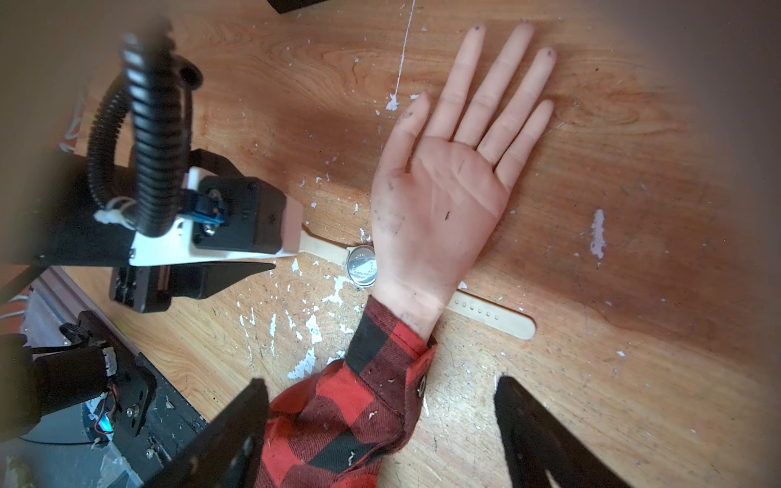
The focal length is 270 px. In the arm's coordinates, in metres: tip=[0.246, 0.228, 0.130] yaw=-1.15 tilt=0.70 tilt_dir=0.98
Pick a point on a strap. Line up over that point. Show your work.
Strap: pixel (495, 316)
Going straight down, the gripper lands at: (448, 329)
Error right in the picture ≈ 0.032 m
Error up in the picture ≈ 0.011 m
Picture right, in the arm's axes = (cos(yaw), sin(yaw)) = (cos(-1.15), sin(-1.15)) = (0.408, -0.913)
Picture up, in the arm's axes = (-sin(yaw), cos(yaw)) = (0.913, 0.408)
Move = error right · picture right + error up · picture up = 0.032 · (0.408, -0.913) + 0.011 · (0.913, 0.408) = (0.023, -0.025) m
New position = tip + move = (0.246, 0.228) + (0.023, -0.025) = (0.269, 0.203) m
Length of the move = √(0.023² + (-0.025)²) = 0.034 m
Lined up before moving (within 0.02 m)? 0.034 ≥ 0.02, so no
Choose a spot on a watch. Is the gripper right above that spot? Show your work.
Watch: pixel (363, 265)
Going straight down, the gripper lands at: (448, 329)
Error right in the picture ≈ -0.069 m
Error up in the picture ≈ 0.043 m
Picture right, in the arm's axes = (cos(yaw), sin(yaw)) = (cos(-1.15), sin(-1.15)) = (0.408, -0.913)
Picture up, in the arm's axes = (-sin(yaw), cos(yaw)) = (0.913, 0.408)
Move = error right · picture right + error up · picture up = -0.069 · (0.408, -0.913) + 0.043 · (0.913, 0.408) = (0.011, 0.081) m
New position = tip + move = (0.246, 0.228) + (0.011, 0.081) = (0.257, 0.309) m
Length of the move = √(0.011² + 0.081²) = 0.082 m
Lined up (within 0.02 m)? 0.082 ≥ 0.02, so no
